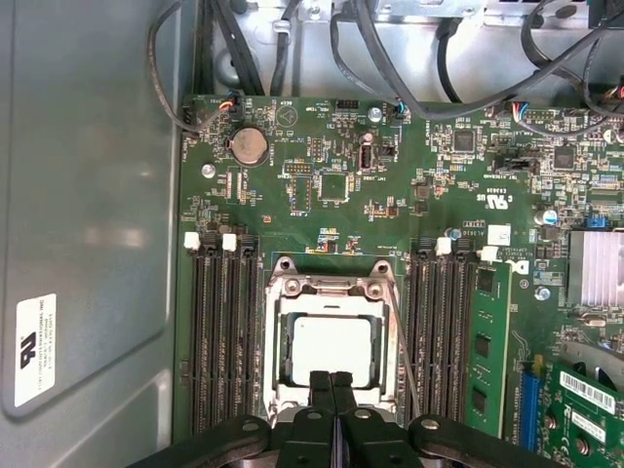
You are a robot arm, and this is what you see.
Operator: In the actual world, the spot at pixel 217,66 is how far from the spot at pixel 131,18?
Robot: ~0.08 meters
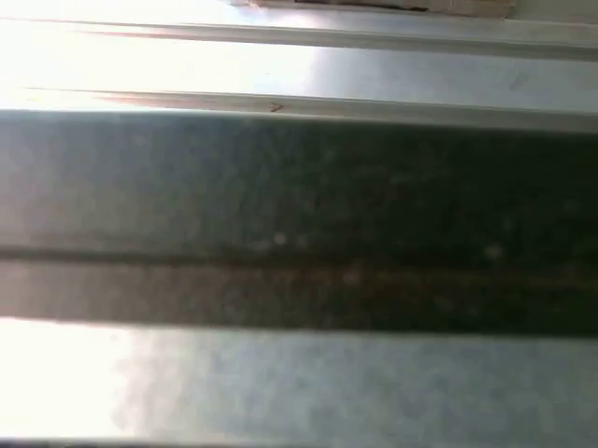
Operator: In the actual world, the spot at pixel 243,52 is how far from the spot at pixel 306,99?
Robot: ~0.04 meters
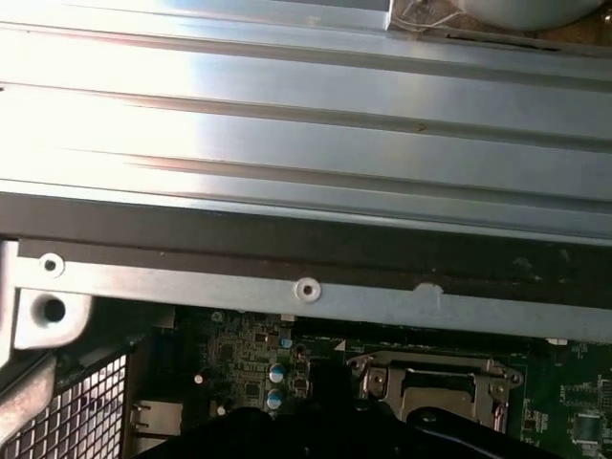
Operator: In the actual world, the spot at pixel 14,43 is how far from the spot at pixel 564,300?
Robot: ~0.32 meters
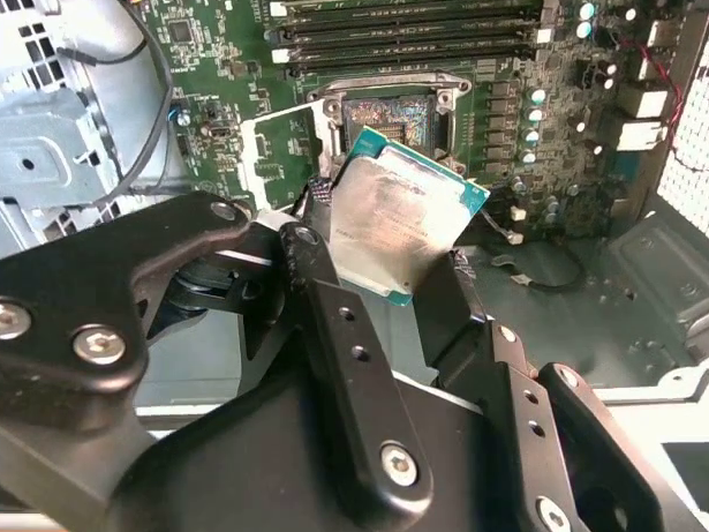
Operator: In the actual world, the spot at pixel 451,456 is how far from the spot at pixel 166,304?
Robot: ~0.07 meters
